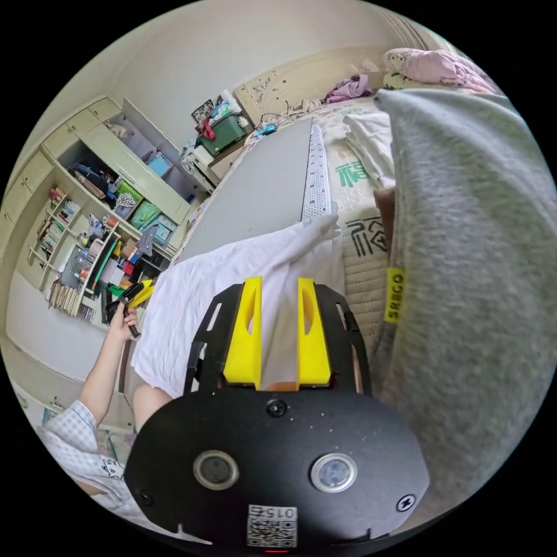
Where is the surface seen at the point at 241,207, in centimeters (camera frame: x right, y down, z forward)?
(-11.0, -23.0, 47.6)

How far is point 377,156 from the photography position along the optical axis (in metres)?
0.263

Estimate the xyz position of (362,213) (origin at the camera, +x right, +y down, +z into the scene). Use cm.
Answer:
(15.6, -12.1, 25.6)

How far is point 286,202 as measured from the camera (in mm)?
365

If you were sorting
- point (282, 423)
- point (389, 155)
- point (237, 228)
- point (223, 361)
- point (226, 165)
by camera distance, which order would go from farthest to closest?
1. point (226, 165)
2. point (237, 228)
3. point (389, 155)
4. point (223, 361)
5. point (282, 423)

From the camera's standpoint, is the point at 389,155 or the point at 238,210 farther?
the point at 238,210

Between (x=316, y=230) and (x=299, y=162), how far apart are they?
39.4cm

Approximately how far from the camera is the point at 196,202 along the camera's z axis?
2534 mm

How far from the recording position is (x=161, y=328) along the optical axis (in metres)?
0.354

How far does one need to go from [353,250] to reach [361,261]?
0.024 meters

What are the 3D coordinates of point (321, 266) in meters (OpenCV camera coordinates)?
(0.067, -0.022, 0.238)

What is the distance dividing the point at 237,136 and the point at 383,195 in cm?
209.5

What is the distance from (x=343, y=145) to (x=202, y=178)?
2.077 metres

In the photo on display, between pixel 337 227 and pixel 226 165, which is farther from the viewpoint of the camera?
pixel 226 165

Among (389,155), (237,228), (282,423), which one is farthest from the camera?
(237,228)

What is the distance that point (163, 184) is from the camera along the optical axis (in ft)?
6.230

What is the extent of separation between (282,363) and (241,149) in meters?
1.952

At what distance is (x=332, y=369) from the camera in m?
0.060

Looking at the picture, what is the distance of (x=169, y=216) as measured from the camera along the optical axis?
2063 mm

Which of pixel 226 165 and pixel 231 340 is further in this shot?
pixel 226 165

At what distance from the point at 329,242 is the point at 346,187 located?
0.167m

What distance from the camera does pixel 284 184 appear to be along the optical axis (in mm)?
421

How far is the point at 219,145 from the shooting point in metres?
1.540
